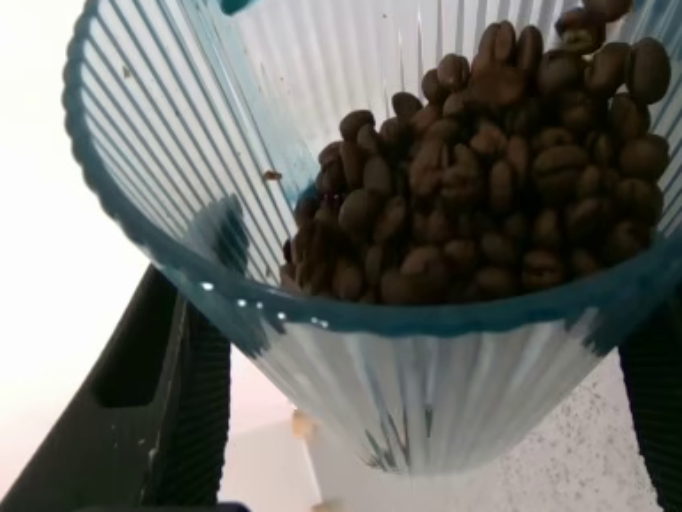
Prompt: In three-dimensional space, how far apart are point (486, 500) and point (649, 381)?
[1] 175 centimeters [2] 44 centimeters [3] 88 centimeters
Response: 2

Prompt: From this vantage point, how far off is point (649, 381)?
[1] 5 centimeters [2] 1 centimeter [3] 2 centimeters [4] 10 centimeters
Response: 4

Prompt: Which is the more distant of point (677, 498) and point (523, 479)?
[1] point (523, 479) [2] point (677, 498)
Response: 1

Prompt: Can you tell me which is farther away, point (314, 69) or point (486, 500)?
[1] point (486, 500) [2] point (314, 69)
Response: 1

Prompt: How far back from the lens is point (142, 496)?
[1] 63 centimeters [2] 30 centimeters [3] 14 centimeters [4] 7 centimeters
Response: 4

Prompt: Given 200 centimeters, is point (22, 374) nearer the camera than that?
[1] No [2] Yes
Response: 2

